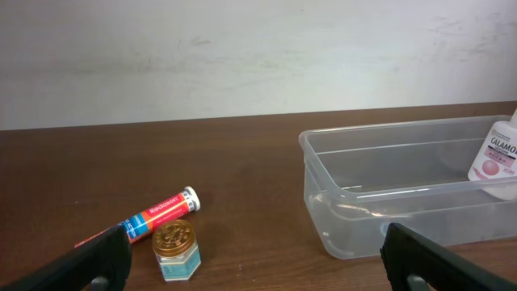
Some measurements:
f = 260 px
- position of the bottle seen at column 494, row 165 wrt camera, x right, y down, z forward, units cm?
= (30.8, 2.5, 34.0)
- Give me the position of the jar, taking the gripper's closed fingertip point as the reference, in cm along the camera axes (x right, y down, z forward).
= (-7.8, 5.8, 14.9)
